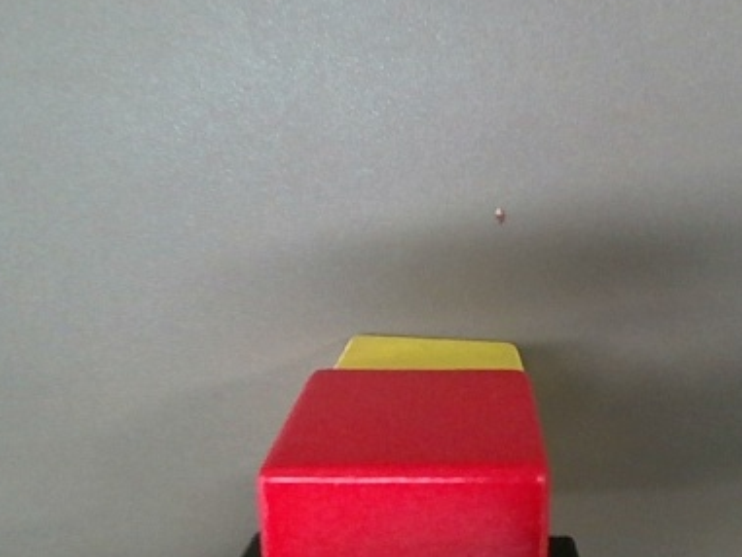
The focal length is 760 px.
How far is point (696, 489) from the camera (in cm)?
23.5
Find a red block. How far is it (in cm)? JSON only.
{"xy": [404, 480], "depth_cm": 12.9}
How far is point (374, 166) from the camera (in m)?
0.22
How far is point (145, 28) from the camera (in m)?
0.21
